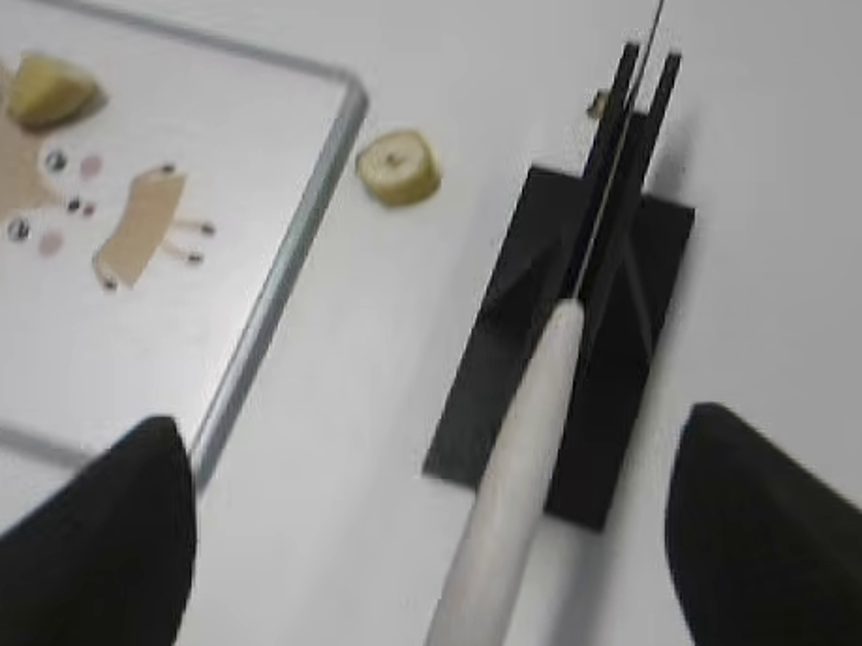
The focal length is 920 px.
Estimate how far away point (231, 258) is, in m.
0.416
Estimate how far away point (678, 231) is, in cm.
41.7
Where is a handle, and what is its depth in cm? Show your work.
Position in the image: (472, 615)
Edge pixels: (469, 518), (530, 538)
Apparent size = sqrt((530 - 469)**2 + (538 - 518)**2) = 64 px
True size ~ 1.6 cm
Depth = focal length * true size / apparent size = 920 * 1.6 / 64 = 23.0 cm
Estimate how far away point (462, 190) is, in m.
0.431
